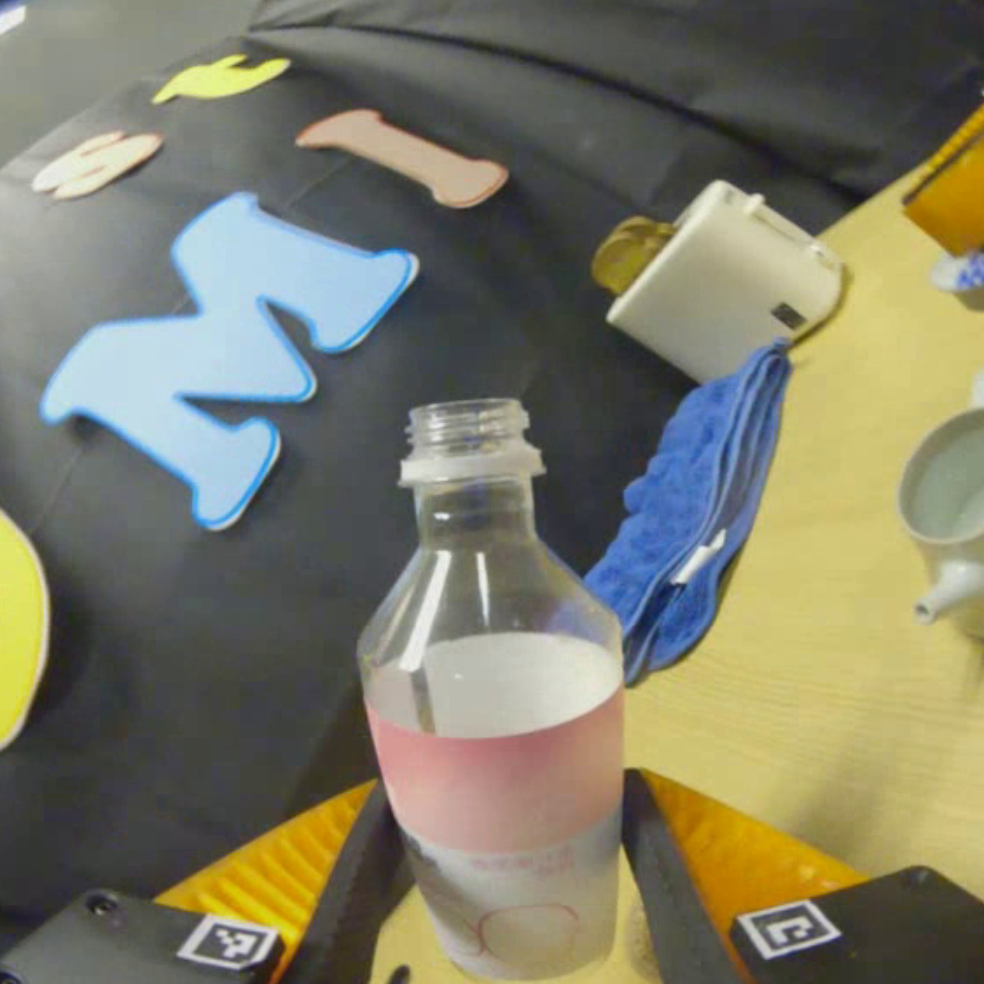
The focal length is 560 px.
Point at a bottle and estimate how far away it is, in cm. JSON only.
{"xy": [495, 638], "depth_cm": 10.1}
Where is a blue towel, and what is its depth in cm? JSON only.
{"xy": [696, 495], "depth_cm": 44.2}
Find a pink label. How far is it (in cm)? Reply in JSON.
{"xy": [486, 792], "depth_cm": 9.9}
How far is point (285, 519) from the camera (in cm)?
50.0
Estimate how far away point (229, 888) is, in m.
0.08
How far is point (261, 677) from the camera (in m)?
0.48
